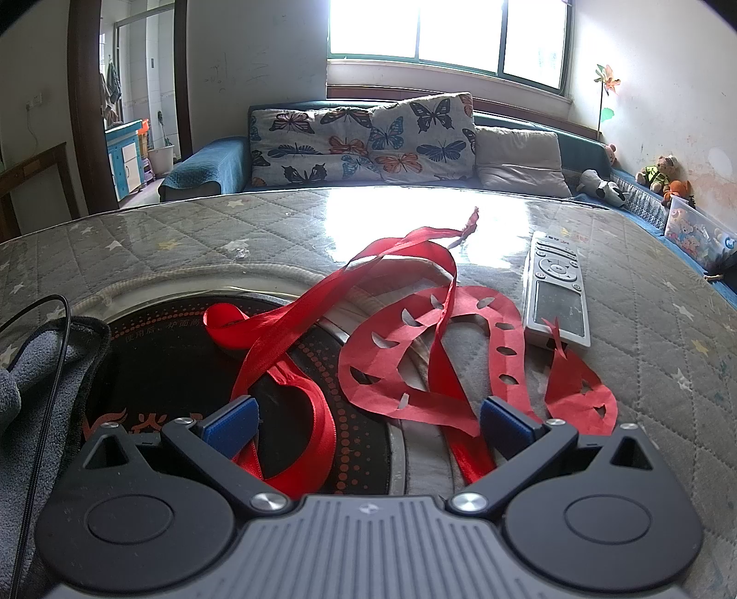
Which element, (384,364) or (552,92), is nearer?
(384,364)

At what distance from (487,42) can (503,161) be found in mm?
1084

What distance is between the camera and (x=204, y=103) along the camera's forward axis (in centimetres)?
99.6

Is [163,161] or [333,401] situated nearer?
[333,401]

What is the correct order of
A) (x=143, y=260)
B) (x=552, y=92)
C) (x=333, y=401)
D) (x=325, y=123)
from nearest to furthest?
(x=333, y=401) < (x=143, y=260) < (x=325, y=123) < (x=552, y=92)

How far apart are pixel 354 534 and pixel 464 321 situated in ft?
0.591

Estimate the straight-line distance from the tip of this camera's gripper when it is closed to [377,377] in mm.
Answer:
29

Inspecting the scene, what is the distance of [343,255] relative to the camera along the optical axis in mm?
272

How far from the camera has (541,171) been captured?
1143 mm

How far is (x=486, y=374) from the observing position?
0.166 m

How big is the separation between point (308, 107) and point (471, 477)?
1.287m

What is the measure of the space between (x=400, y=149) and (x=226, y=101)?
2.644ft

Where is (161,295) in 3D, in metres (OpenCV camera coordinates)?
(-0.175, 0.010, 0.203)

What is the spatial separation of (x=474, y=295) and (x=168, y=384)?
224 mm

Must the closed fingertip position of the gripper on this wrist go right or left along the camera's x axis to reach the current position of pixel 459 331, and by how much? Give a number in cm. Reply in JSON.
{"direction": "right", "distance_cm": 5.9}

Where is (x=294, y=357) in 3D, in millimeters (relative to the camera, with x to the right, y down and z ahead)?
(-44, 43, 163)

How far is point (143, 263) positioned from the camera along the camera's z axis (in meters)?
0.246

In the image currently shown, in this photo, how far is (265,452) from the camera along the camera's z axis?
0.115m

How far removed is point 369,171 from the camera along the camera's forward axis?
1049 millimetres

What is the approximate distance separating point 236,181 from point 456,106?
2.897 ft

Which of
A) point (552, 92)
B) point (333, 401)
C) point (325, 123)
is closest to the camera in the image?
point (333, 401)

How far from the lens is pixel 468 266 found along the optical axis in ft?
0.876

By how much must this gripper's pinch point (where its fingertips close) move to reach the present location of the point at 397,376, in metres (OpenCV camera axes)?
(0.013, 0.014, 0.025)

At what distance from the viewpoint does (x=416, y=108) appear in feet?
3.323

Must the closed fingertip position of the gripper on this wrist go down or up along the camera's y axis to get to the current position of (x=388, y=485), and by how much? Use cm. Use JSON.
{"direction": "down", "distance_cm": 5.2}

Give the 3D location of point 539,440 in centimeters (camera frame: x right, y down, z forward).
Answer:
(4.8, 4.5, 6.6)
